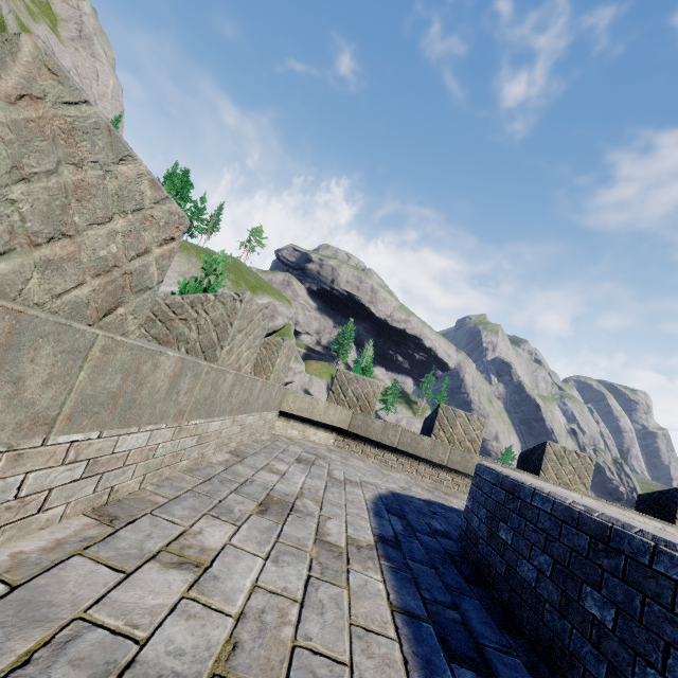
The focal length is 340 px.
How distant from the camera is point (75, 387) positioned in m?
1.64

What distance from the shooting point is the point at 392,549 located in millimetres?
3242

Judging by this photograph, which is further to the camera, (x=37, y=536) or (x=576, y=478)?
(x=576, y=478)

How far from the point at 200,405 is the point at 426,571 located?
2505 millimetres

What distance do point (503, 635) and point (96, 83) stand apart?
3533 inches

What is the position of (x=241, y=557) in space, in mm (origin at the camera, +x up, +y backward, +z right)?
(-1371, -2125, -614)

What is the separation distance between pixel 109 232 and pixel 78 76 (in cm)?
8539

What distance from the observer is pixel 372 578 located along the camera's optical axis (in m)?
2.46

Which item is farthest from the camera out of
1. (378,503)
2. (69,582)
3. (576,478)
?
(576,478)

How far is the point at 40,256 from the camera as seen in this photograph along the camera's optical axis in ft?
5.08

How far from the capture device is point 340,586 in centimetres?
220

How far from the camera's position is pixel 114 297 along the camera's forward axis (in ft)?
6.79

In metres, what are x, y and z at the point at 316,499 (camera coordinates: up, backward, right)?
(-1.86, -3.94, -0.26)

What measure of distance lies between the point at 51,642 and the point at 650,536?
2.75 meters

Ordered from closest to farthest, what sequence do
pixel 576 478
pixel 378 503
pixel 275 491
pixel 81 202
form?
pixel 81 202 → pixel 275 491 → pixel 378 503 → pixel 576 478

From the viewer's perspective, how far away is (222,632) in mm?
1494

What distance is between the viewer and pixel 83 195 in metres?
1.65

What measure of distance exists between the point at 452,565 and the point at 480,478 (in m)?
1.03

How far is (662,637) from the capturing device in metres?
1.58

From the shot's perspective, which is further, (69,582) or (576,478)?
(576,478)

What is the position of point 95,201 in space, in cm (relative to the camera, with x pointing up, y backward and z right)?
(70, -173, -124)

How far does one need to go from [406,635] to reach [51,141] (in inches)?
120
